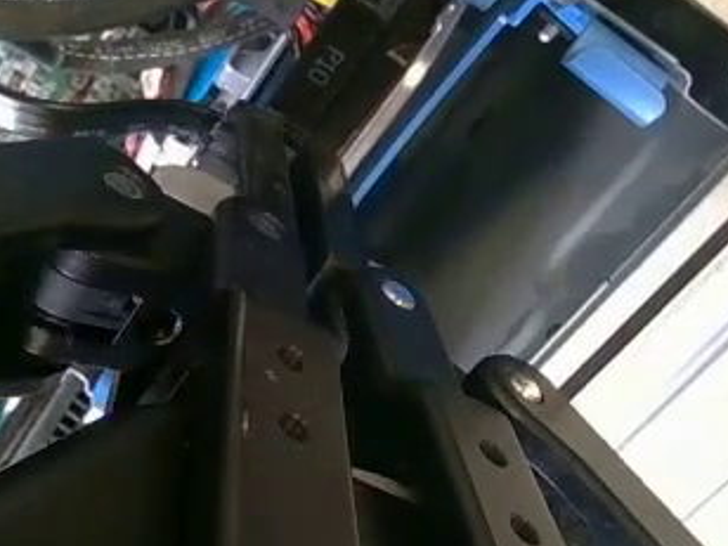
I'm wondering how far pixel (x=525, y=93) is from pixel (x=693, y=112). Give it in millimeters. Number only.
118
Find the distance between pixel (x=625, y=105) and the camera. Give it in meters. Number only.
0.150
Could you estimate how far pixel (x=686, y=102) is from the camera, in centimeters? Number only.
15.9
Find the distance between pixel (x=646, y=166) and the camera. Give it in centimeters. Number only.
17.8
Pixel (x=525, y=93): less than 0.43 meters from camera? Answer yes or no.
Yes.
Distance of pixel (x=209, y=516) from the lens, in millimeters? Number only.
74
